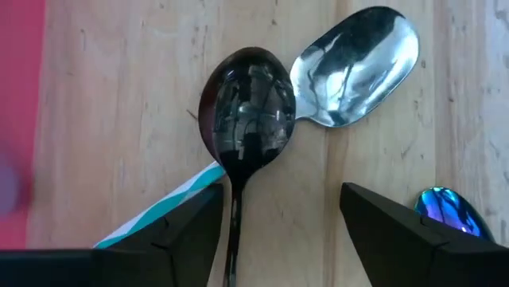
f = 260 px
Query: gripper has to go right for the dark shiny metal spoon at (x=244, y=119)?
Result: no
